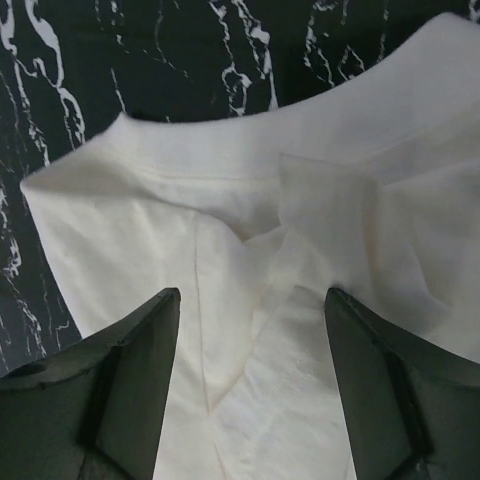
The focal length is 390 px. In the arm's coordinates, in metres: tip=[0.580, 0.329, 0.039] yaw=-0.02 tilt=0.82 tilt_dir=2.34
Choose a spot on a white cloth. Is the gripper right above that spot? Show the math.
White cloth: at (427, 205)
Spot straight below the gripper: (268, 286)
Gap right in the picture ~ 0.054 m
Gap up in the picture ~ 0.039 m
Picture right, in the arm's axes = (cos(yaw), sin(yaw)) = (cos(-0.02), sin(-0.02)) = (1.000, -0.020)
Picture up, in the arm's axes = (-sin(yaw), cos(yaw)) = (0.020, 1.000)
Move = gap right * picture right + gap up * picture up = 0.054 * (1.000, -0.020) + 0.039 * (0.020, 1.000) = (0.055, 0.038) m
Target = tip + move = (0.580, 0.329) + (0.055, 0.038) = (0.635, 0.367) m
Distance to move = sqrt(0.055**2 + 0.038**2) = 0.067 m
Lined up (within 0.02 m)? 0.067 >= 0.02, so no
